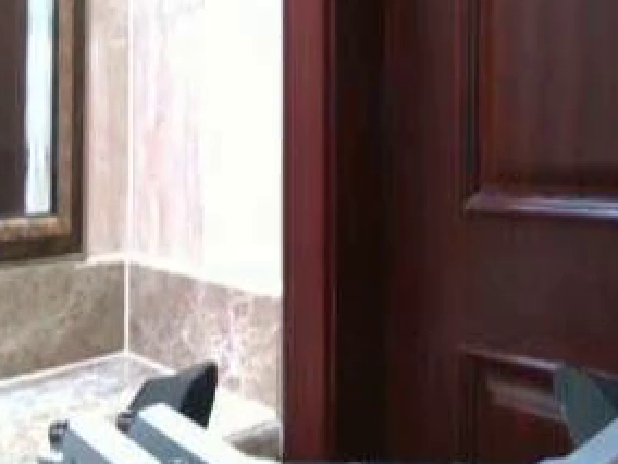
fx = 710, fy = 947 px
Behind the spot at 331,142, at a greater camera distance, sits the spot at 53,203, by 209 mm.
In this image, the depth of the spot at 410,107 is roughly 884 mm.
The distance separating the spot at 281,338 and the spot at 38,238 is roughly 397 mm.
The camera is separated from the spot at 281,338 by 906 mm.
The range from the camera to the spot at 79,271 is 1104 mm.
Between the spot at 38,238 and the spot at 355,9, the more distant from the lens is the spot at 38,238.
